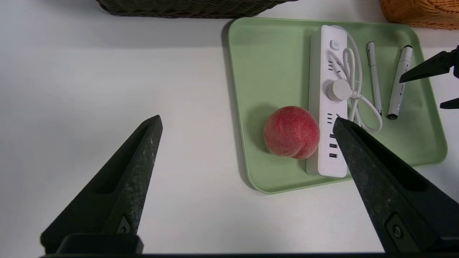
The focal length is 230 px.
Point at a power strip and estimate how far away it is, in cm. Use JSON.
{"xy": [325, 164], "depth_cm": 32.1}
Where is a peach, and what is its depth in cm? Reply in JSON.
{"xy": [290, 131], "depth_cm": 27.8}
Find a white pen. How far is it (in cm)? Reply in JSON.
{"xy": [407, 51], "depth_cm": 42.6}
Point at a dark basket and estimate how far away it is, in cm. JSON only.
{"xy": [185, 12], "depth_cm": 32.3}
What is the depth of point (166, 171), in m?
0.30
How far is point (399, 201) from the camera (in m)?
0.07
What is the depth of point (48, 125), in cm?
27.8
